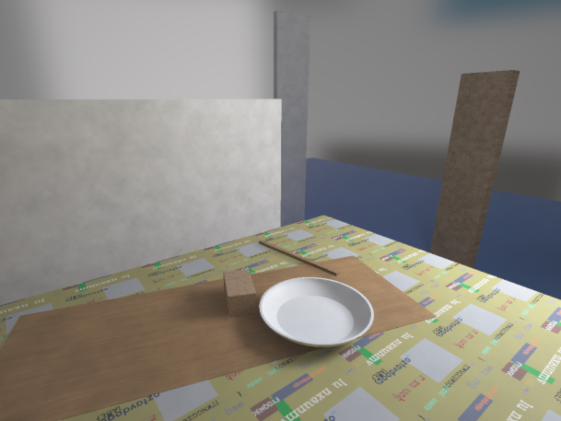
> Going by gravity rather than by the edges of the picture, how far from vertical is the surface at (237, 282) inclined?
90 deg.
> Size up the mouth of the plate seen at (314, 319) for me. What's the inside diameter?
18.4 cm.
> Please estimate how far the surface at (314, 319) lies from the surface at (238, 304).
13.4 cm.
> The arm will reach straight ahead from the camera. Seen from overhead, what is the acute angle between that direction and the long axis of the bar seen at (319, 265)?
46 deg.
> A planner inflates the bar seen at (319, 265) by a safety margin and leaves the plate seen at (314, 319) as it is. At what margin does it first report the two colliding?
6.5 cm.
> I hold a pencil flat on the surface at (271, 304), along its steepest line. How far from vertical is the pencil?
53 deg.
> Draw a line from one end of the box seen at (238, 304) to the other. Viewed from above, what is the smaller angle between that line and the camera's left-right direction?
76 deg.
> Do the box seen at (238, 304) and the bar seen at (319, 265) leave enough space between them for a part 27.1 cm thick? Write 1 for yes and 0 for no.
0
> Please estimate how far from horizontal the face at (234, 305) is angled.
90 deg.
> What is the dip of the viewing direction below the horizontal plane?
18 deg.
